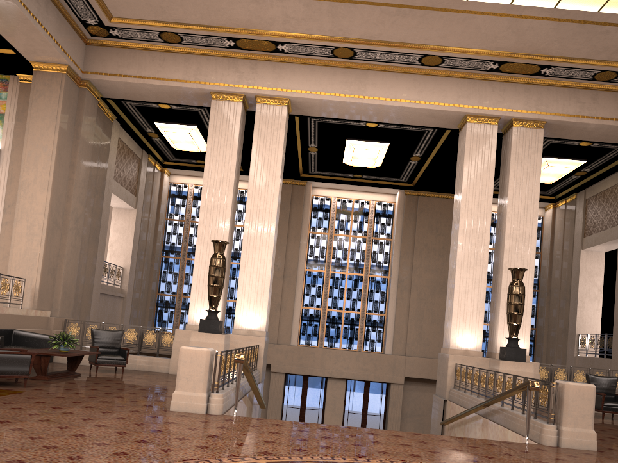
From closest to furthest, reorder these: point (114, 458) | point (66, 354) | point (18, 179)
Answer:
point (114, 458) → point (66, 354) → point (18, 179)

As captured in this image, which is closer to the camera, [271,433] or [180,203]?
[271,433]

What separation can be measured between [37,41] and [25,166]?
8.21 ft

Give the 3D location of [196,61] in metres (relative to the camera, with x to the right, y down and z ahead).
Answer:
(-2.52, -3.78, 13.19)

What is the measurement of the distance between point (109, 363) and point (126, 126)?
25.4 ft

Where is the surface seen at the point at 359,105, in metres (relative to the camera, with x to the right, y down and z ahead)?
(1.15, -2.81, 13.16)

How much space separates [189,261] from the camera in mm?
19953

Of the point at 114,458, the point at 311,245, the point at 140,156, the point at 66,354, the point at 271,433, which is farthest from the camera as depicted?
the point at 311,245

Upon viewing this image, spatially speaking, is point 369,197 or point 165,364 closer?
point 165,364

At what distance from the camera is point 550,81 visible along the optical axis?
42.6ft

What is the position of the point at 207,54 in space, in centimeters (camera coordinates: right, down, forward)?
(-227, -392, 1321)

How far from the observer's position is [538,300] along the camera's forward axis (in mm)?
19587

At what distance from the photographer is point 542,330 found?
18952 mm

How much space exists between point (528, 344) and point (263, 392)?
966 cm

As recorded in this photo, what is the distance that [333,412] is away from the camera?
59.7 ft

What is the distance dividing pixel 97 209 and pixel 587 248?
46.0 feet

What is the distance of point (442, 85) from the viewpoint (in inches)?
513

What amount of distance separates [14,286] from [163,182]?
9117 millimetres

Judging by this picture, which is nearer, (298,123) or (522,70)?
(522,70)

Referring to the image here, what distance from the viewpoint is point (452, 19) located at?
11.3 meters

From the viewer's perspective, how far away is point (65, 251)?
12599 mm

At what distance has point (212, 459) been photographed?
14.9 feet

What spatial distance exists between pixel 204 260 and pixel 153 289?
757cm
